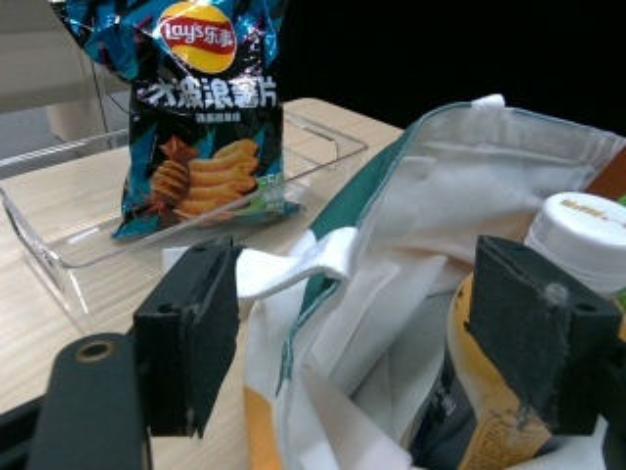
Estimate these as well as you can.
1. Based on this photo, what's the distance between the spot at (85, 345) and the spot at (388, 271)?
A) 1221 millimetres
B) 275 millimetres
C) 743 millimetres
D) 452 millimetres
B)
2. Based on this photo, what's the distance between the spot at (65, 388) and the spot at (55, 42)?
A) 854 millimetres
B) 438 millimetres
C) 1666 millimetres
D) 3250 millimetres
C)
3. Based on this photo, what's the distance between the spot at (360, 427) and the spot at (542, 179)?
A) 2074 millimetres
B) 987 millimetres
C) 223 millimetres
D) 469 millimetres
C)
